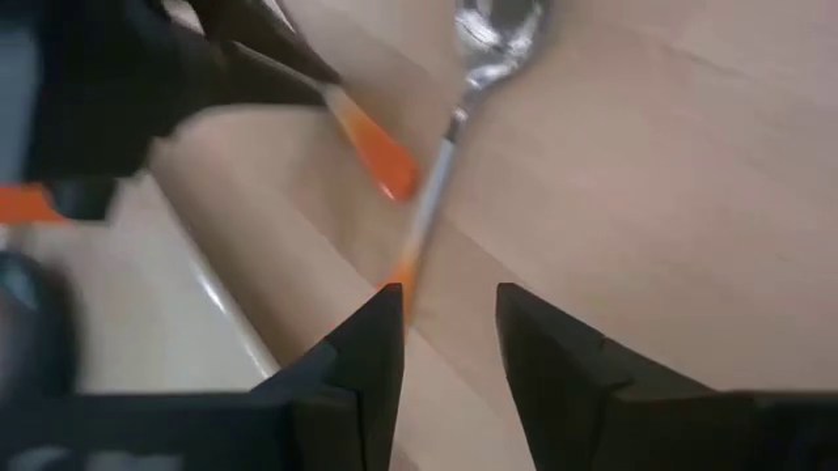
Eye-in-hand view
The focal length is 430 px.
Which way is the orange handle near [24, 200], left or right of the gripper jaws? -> Left.
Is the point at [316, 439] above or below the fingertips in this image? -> Below.
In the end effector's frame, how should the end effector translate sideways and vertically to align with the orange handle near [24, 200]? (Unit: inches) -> Left 11.4in and down 1.1in.
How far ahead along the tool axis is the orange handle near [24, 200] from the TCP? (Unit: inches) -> 7.6in.
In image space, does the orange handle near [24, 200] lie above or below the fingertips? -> Above.
